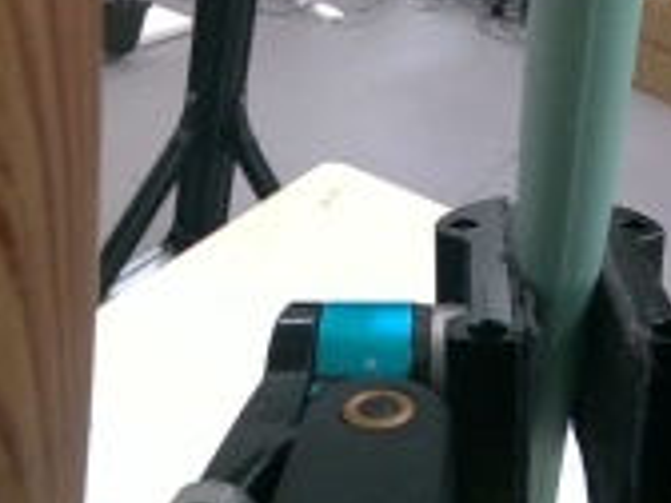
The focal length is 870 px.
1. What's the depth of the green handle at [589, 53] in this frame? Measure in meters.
0.08
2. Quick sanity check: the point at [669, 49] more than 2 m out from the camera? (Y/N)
Y.
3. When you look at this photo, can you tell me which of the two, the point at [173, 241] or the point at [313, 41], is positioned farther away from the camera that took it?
point at [313, 41]
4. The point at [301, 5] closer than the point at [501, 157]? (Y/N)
N.
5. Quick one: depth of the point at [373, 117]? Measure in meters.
2.55
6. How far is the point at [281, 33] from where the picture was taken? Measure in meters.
2.99
